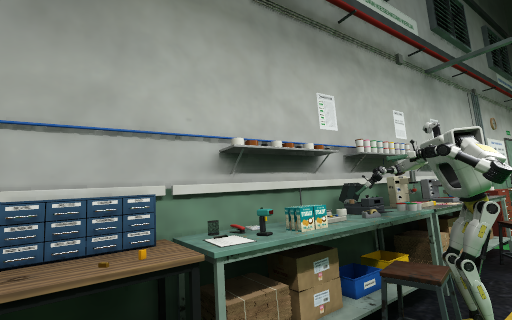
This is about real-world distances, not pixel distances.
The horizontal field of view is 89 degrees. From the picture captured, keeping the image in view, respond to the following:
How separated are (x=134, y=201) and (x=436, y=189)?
3936mm

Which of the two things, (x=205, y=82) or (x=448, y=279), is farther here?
(x=205, y=82)

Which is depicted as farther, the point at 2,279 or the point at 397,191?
the point at 397,191

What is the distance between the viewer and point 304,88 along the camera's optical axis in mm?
2858

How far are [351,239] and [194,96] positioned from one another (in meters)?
2.260

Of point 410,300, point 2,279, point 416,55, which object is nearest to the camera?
point 2,279

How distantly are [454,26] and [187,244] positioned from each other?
7.269 metres

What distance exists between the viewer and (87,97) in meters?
1.695

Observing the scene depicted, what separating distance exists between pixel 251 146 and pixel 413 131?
3285mm

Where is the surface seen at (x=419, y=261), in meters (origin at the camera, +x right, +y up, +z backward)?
(1.806, -1.121, -2.887)

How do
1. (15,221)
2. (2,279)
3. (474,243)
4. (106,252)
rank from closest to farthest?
(2,279), (15,221), (106,252), (474,243)

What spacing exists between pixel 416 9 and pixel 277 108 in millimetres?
4260

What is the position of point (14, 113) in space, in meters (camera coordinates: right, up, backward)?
(-1.370, 0.264, -1.483)

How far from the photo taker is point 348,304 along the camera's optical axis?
6.654 feet

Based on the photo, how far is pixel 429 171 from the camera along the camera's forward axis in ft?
13.888

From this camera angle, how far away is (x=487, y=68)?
6944 millimetres

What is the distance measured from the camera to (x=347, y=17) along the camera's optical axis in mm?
3287

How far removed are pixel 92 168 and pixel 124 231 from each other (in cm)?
49.8

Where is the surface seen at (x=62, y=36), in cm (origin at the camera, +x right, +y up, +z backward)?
(-123.3, 78.7, -166.6)

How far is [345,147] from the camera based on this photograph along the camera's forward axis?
10.205 ft

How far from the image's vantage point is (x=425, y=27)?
196.41 inches

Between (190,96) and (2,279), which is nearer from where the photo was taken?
(2,279)

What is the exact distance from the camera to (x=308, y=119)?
9.263 ft
